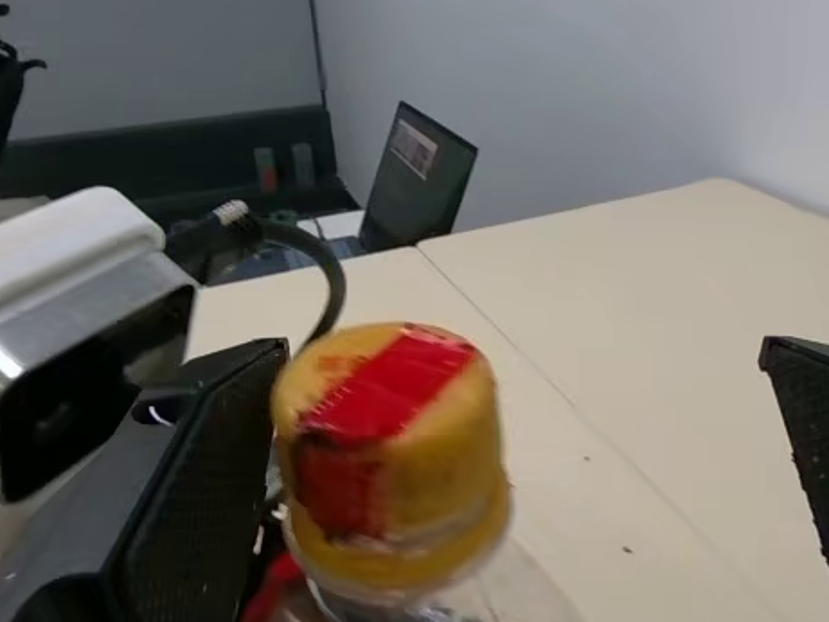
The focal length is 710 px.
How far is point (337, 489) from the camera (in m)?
0.084
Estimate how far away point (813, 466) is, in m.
0.090
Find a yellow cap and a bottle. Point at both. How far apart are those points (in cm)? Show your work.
Yellow cap: at (383, 408), depth: about 8.5 cm
Bottle: at (403, 613), depth: about 9.8 cm
Difference in the image plane: about 3.0 cm
Depth difference = 9.8 - 8.5 = 1.3 cm
Total distance = sqrt(difference in the image plane^2 + depth difference^2) = sqrt(3.0^2 + 1.3^2) = 3.3 cm
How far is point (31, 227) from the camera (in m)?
0.123
